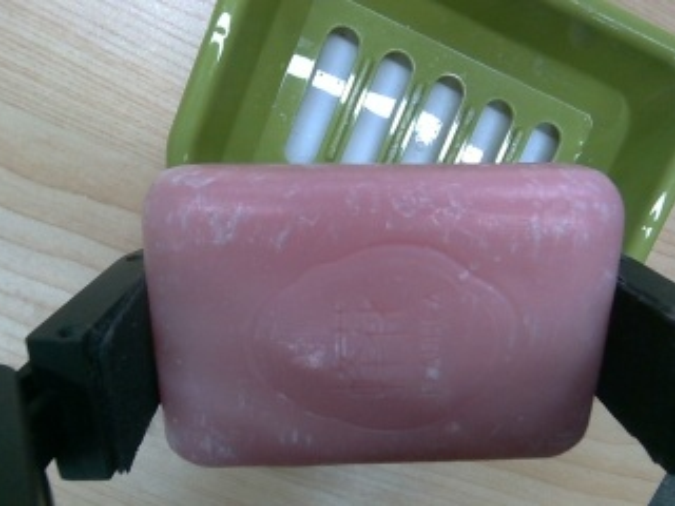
> Estimate the camera's range to the pink soap bar at x=384, y=317. I need it in inches. Digits only.
2.8
> I'd like the distance from the camera to the spot at x=81, y=163. I need it in inches. Digits only.
5.6
> If I'm looking through this camera, how far away is the green slotted soap dish at x=448, y=95? I need it in inches. Digits only.
5.7
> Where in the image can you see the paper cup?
not found
